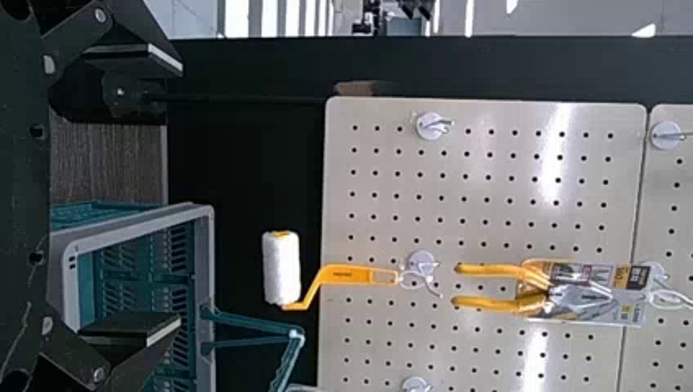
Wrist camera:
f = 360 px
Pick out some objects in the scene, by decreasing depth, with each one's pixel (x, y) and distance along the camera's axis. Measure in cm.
white wall hook: [422, 265], 46.5 cm
white pegboard: [466, 182], 45.6 cm
white wall hook: [430, 126], 45.1 cm
white pegboard: [657, 356], 44.9 cm
white wall hook: [667, 136], 42.7 cm
teal plastic basket: [156, 271], 41.5 cm
white paint roller: [280, 250], 40.1 cm
yellow handled pliers: [536, 280], 36.8 cm

